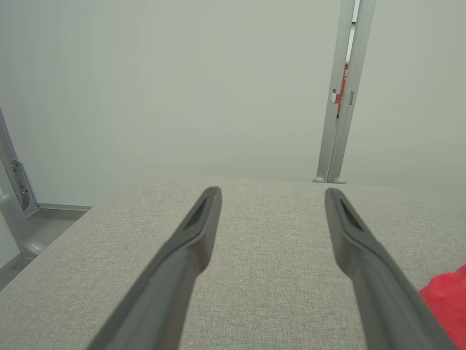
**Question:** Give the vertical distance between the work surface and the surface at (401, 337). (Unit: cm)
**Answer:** 17

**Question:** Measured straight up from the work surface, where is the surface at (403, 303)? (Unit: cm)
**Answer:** 17

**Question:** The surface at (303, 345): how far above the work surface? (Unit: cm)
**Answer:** 0

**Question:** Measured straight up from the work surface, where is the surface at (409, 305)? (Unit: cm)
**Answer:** 17

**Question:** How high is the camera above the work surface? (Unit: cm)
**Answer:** 22

